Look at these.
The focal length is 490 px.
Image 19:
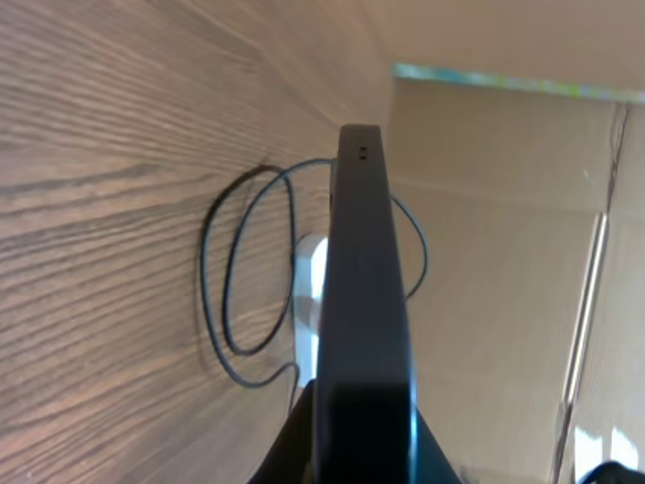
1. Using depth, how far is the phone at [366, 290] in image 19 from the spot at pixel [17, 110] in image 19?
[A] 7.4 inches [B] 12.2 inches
A
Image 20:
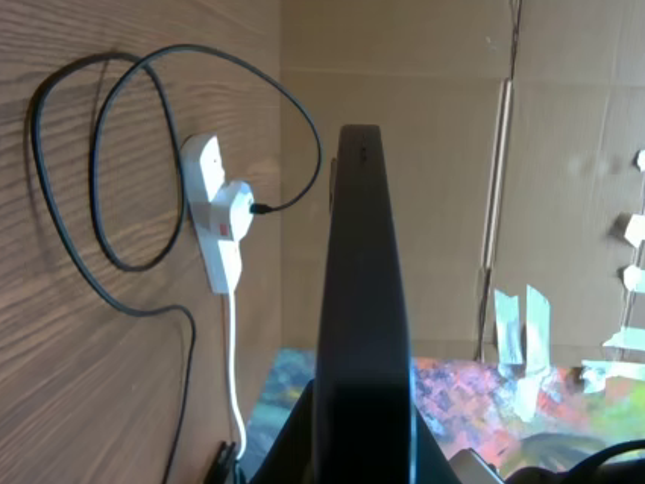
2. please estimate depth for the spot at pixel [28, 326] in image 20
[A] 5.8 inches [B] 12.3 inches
B
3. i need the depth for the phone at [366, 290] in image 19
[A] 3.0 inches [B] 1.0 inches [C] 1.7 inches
A
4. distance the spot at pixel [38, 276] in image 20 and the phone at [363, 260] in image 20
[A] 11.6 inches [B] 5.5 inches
A
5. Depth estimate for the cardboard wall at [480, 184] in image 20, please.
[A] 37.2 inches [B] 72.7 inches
A
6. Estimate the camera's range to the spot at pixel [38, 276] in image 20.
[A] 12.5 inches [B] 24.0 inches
A
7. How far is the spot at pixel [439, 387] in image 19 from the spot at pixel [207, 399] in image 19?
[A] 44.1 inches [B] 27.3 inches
B
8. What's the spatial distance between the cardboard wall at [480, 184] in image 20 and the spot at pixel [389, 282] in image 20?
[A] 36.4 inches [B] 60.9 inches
A
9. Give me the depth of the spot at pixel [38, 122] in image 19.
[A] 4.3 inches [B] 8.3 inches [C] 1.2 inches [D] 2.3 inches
B
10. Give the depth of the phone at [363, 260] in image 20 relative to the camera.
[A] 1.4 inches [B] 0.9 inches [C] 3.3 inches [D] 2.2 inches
C
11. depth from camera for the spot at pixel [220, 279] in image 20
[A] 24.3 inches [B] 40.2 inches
A
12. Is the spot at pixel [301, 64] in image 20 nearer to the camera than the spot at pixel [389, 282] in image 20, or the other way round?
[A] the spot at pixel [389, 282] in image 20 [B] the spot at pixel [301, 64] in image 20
A
